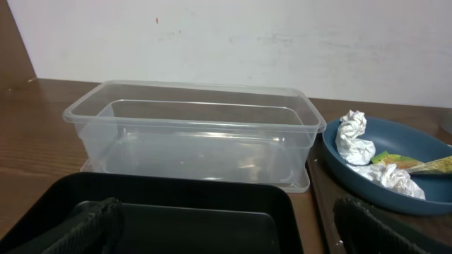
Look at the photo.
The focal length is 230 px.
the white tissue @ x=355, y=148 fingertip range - 13.8 inches
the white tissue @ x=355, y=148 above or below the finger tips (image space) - above
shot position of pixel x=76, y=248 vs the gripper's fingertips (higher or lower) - lower
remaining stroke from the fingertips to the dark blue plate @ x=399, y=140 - 11.2 inches
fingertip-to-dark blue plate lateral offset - right by 12.1 inches
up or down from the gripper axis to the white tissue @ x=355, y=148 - down
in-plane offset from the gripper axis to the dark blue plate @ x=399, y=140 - right by 12.1 inches, down by 4.9 inches
